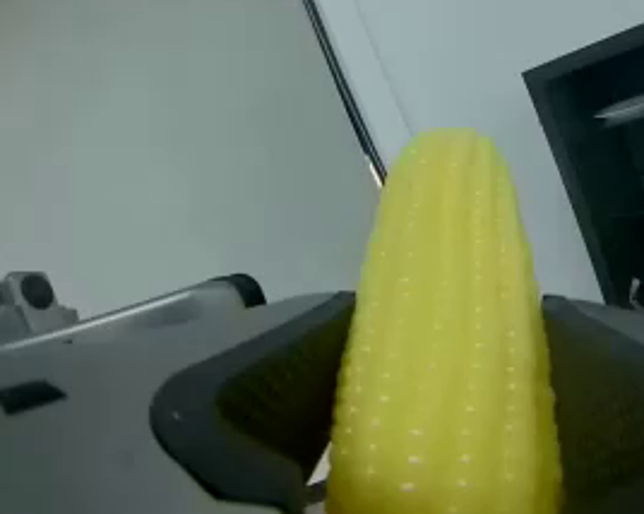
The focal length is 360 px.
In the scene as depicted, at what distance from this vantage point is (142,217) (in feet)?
4.548

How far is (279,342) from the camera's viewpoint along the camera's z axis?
0.261ft

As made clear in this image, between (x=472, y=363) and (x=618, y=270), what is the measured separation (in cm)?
84.7

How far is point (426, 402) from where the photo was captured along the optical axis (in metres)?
0.081

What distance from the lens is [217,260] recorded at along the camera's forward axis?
4.642 feet

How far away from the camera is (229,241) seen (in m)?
1.392

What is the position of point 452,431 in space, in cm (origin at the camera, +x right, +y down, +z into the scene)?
(2.4, 3.8, 7.6)

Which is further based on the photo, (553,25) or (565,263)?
(565,263)

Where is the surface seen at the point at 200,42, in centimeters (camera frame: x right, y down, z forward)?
(-48.3, -71.4, 119.6)

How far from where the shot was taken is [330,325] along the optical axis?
9.5 centimetres

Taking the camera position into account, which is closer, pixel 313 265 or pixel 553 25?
pixel 553 25

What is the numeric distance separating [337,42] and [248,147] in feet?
1.669

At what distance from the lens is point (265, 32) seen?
3.849 ft

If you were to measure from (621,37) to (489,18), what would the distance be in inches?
24.74

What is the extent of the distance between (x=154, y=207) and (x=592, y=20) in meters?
1.709

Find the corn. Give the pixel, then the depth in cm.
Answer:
(438,375), 8.3 cm

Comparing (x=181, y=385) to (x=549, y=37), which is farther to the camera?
(x=549, y=37)

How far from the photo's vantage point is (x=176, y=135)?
129.6cm
